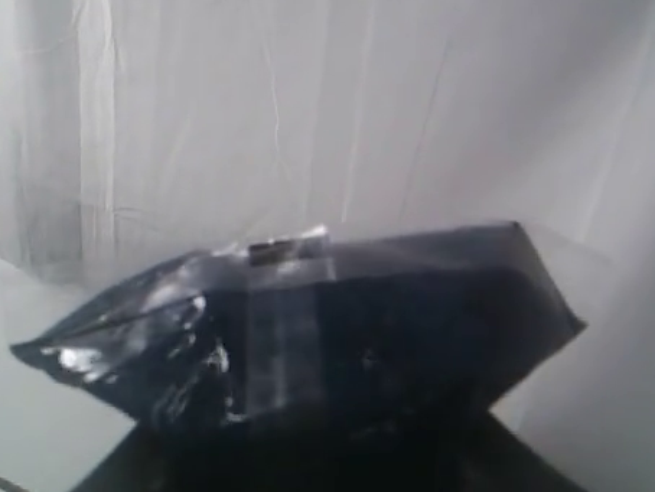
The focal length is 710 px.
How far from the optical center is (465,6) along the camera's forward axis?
0.537 meters

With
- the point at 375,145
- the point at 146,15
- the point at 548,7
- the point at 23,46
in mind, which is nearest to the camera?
the point at 548,7

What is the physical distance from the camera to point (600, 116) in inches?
20.09

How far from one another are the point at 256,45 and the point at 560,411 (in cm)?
41.8

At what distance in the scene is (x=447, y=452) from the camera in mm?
92

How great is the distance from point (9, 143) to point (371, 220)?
53.7 cm

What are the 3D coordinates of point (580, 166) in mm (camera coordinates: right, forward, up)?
(184, 529, 58)

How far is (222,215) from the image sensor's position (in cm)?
76.3

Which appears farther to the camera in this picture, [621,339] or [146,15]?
[146,15]

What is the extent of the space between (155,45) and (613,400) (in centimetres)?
53.5

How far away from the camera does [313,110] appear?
2.110 ft

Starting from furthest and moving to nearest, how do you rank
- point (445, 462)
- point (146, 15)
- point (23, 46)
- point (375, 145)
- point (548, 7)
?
1. point (23, 46)
2. point (146, 15)
3. point (375, 145)
4. point (548, 7)
5. point (445, 462)

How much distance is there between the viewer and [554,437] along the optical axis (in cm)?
62.8

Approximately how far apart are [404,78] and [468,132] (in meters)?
0.069

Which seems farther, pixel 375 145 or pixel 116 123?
pixel 116 123

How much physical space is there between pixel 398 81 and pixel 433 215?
11.7cm

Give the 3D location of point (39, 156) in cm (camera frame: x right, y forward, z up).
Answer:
(-36.6, 89.2, 11.4)

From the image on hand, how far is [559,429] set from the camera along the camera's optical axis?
62.2 centimetres

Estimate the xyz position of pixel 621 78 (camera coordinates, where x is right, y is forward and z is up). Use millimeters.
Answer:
(199, 495, 114)

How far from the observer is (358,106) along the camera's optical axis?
61.6 centimetres

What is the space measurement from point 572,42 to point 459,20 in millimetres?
85

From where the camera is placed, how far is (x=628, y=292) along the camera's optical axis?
1.775 ft

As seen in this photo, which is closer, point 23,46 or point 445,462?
point 445,462
